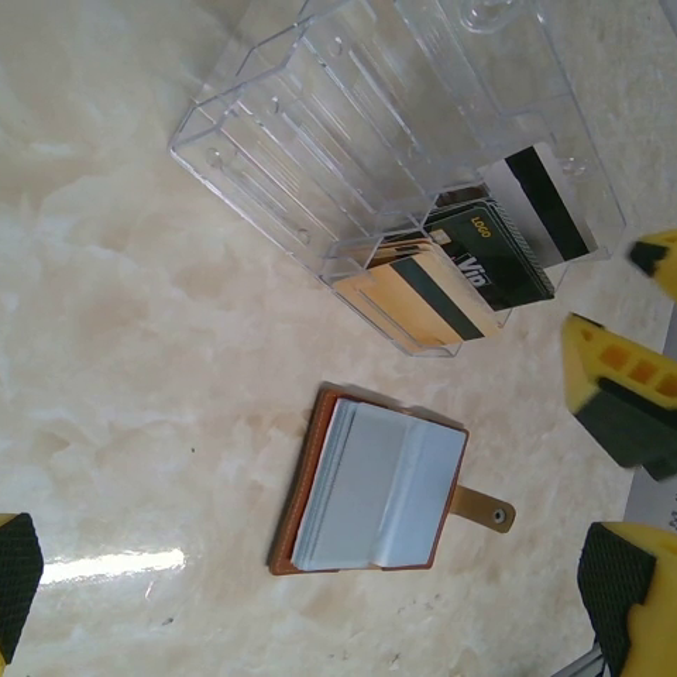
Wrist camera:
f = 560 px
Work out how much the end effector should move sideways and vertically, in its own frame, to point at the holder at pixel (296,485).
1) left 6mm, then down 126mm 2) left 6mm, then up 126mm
1) left 6mm, then down 126mm
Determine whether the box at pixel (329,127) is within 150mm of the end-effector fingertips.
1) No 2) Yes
1) No
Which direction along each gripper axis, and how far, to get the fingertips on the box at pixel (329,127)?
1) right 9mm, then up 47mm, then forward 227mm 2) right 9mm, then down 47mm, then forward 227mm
1) right 9mm, then up 47mm, then forward 227mm
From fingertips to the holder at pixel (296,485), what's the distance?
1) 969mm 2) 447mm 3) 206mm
3) 206mm
